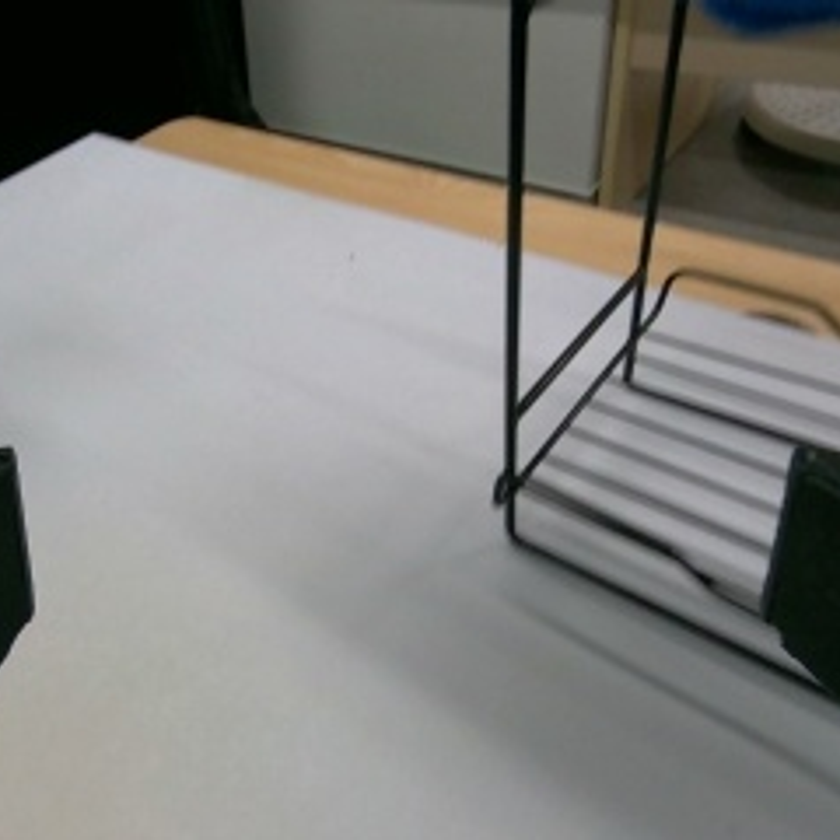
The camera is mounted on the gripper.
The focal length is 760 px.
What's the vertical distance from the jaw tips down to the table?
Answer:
165 mm
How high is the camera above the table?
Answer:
248 mm
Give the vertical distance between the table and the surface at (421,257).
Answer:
0 mm
